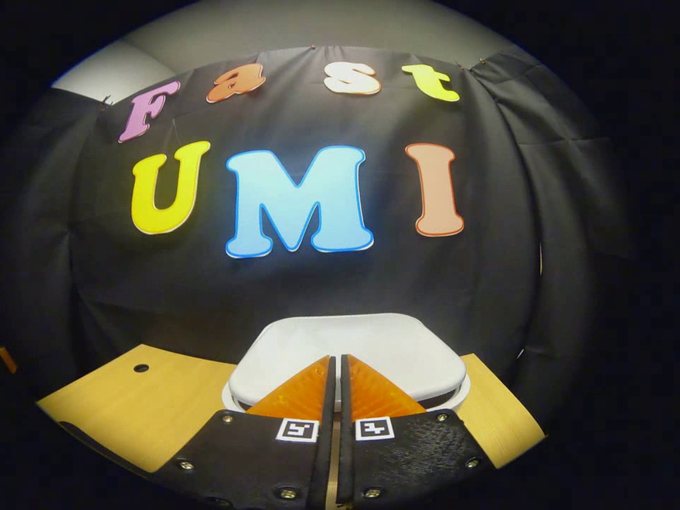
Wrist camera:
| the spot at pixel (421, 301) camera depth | 53.3 cm |
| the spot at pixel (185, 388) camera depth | 35.7 cm |
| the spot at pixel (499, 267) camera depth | 53.4 cm |
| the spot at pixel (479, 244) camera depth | 53.5 cm |
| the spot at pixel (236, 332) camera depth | 49.8 cm |
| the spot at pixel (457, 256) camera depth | 53.5 cm |
